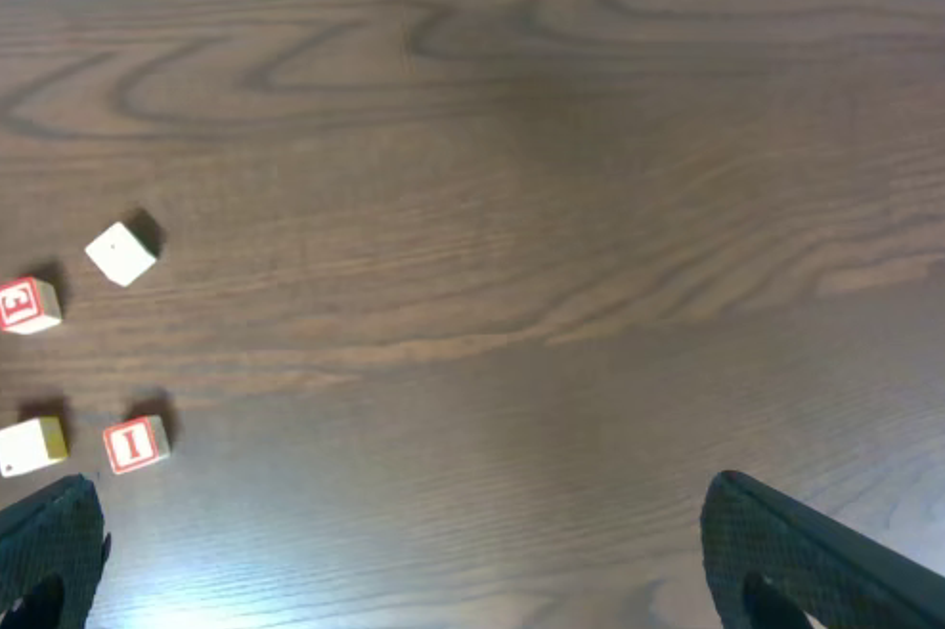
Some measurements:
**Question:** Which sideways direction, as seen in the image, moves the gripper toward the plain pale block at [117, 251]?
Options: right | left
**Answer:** left

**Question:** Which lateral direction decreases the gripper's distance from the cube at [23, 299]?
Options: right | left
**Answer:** left

